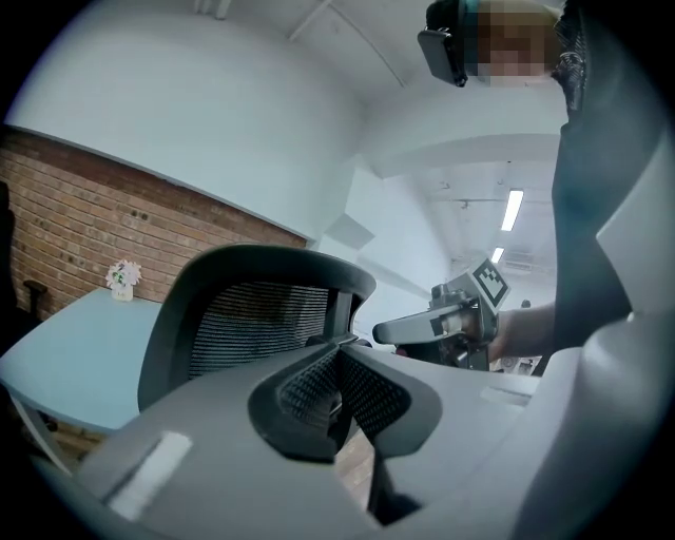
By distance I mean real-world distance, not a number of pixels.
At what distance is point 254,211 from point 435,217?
3.437 metres

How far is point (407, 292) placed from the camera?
255.4 cm

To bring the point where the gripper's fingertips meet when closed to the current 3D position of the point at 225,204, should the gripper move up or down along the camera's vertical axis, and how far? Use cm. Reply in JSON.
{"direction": "up", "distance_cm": 45.2}

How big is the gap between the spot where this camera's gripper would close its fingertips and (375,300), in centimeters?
196.6

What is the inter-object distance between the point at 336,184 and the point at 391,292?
166.4 cm

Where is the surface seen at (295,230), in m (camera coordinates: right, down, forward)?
(-0.289, -0.264, 1.057)

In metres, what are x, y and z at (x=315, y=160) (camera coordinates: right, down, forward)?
(-0.165, -0.811, 1.056)

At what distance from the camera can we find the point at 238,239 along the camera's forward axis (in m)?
0.921

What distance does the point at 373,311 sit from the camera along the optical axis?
78.42 inches

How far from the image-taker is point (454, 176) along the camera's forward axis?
1894 millimetres

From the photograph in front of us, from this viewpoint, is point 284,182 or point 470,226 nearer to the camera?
point 284,182

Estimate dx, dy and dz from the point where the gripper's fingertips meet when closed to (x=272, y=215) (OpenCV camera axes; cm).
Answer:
(-41.7, -38.7, 82.1)

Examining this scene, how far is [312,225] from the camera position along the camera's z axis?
3.726 ft

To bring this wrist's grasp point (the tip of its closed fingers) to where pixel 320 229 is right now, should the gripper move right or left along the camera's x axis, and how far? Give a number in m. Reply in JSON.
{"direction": "left", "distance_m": 0.142}

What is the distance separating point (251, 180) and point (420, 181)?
2571 mm

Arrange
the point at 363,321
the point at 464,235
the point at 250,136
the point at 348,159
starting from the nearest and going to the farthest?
the point at 250,136, the point at 348,159, the point at 363,321, the point at 464,235

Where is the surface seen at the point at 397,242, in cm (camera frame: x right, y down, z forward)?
(77.2, -35.1, 199.6)

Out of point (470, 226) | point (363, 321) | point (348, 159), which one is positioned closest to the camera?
point (348, 159)

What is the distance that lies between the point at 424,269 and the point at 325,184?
8.386 feet

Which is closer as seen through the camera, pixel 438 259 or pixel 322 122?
pixel 322 122

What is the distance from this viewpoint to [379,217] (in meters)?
1.306

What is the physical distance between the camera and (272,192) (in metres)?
0.901

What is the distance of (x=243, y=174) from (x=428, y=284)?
11.630 ft

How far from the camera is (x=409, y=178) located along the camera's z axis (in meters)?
2.079

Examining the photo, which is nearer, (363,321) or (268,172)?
(268,172)

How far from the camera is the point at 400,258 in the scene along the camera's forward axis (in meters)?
2.120

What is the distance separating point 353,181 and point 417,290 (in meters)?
2.420
